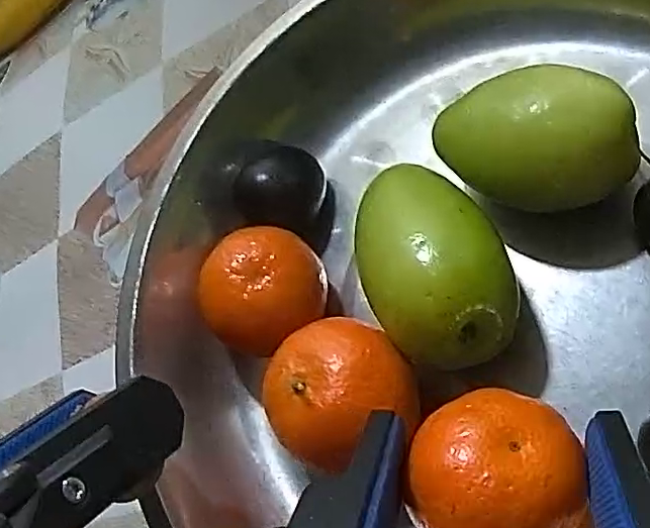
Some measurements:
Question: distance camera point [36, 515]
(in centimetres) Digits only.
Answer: 9.0

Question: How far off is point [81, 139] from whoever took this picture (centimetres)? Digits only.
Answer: 28.0

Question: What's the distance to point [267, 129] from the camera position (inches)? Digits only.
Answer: 7.9

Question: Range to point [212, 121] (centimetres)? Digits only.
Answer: 19.4

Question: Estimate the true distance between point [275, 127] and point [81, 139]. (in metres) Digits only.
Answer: 0.131

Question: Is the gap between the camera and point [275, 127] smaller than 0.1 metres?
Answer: No

